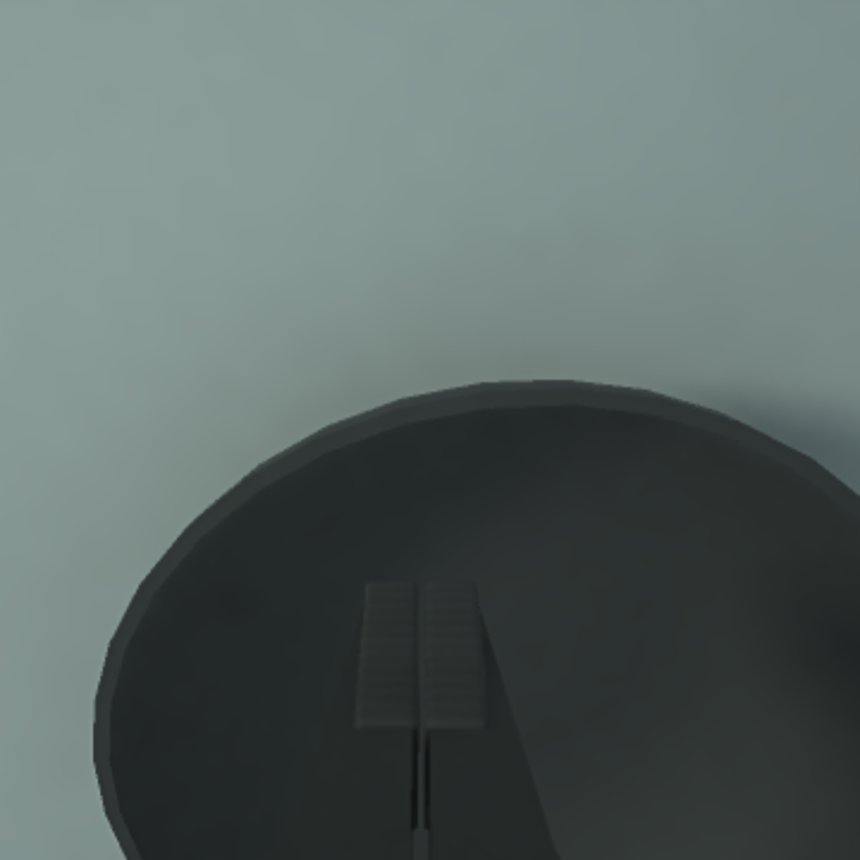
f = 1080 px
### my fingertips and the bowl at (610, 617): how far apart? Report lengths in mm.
99mm

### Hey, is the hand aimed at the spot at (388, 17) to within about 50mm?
nope

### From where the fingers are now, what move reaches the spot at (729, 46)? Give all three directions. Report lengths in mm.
53mm to the right / 69mm up / 76mm forward

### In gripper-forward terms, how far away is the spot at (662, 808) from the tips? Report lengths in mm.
67mm

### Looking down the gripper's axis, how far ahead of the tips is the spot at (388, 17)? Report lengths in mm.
74mm

